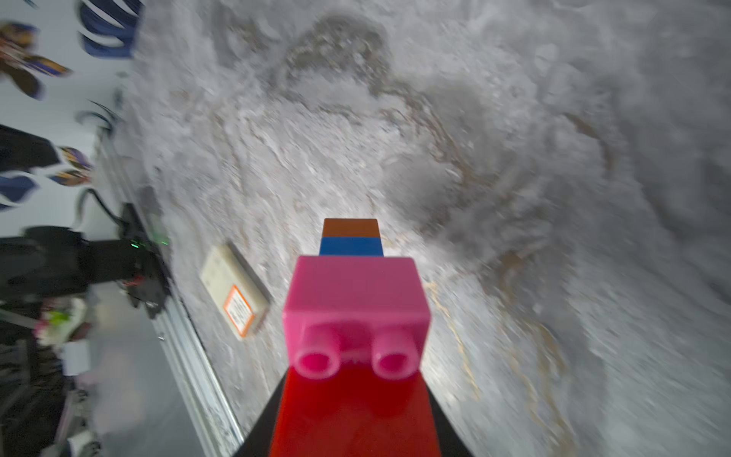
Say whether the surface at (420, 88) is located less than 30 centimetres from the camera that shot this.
Yep.
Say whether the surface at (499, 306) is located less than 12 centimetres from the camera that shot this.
Nope.
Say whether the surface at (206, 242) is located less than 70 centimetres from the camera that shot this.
Yep.
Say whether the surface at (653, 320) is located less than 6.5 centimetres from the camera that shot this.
Nope.
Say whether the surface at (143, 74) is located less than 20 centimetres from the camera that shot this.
Nope.
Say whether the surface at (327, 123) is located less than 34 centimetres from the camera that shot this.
Yep.
